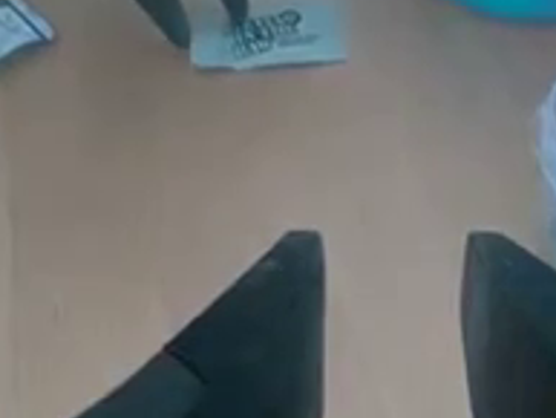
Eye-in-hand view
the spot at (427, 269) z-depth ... 0.303 meters
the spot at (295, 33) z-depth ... 0.369 meters
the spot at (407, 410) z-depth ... 0.274 meters
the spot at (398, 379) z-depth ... 0.281 meters
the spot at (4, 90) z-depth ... 0.356 meters
